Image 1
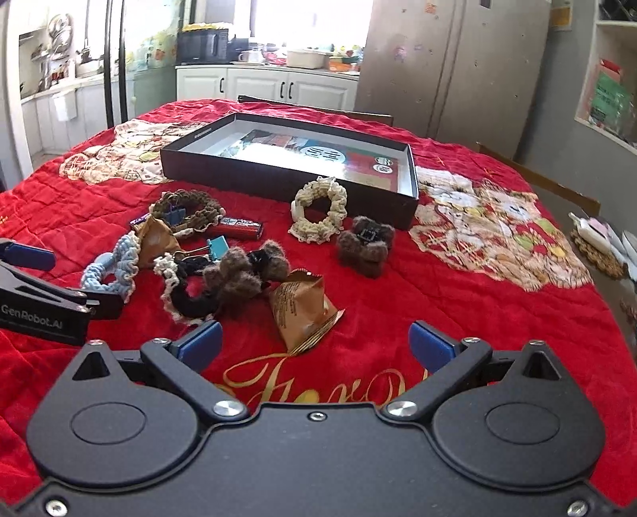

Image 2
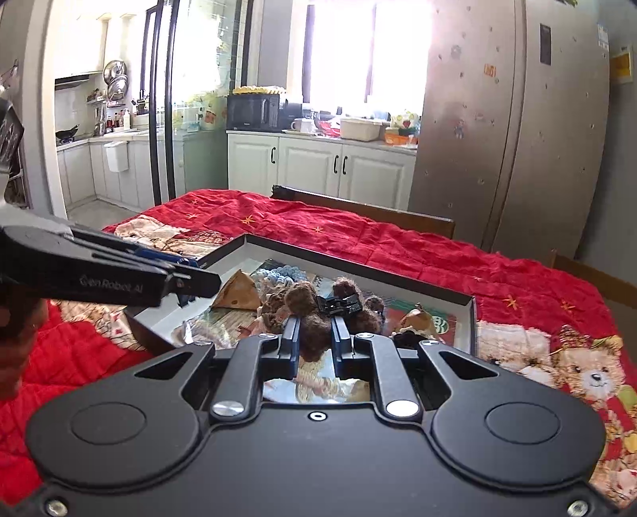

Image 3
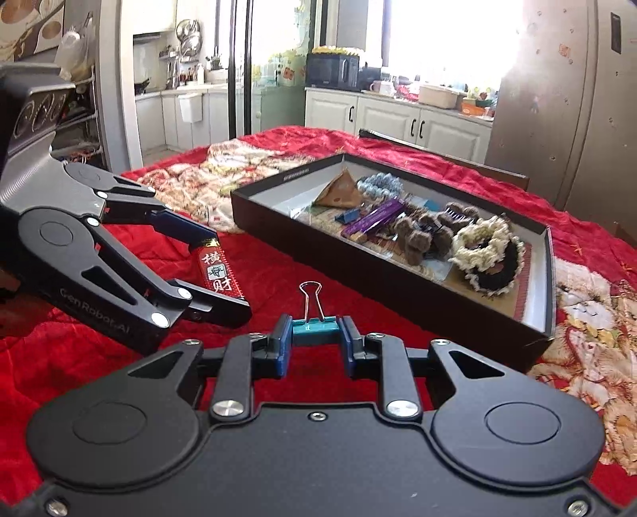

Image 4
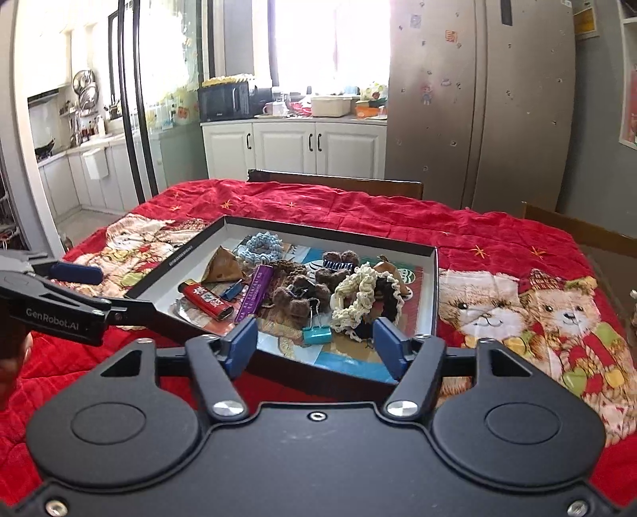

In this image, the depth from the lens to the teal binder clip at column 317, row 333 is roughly 27.7 centimeters.
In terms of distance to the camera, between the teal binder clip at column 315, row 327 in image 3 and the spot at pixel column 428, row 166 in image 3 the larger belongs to the spot at pixel column 428, row 166 in image 3.
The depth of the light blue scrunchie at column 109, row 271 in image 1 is 21.0 centimeters.
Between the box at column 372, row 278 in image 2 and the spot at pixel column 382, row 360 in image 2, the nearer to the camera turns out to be the spot at pixel column 382, row 360 in image 2.
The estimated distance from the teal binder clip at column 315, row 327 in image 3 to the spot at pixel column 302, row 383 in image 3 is 5.7 centimeters.
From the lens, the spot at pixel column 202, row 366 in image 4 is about 7.2 centimeters away.
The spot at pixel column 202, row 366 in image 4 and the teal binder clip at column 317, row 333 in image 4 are 21.2 centimeters apart.
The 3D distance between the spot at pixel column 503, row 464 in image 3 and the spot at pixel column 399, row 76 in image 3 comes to 226.7 centimeters.
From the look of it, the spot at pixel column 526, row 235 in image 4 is 44.8 centimeters from the camera.
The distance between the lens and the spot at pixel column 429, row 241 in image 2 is 52.2 centimeters.
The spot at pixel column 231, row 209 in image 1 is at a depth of 31.2 centimeters.
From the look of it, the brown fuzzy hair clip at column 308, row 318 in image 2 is 14.4 centimeters from the camera.
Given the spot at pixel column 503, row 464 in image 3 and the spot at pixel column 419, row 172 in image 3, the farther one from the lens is the spot at pixel column 419, row 172 in image 3.
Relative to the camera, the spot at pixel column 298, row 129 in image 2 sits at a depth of 191.5 centimeters.
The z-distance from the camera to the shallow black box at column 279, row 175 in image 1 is 31.6 centimeters.
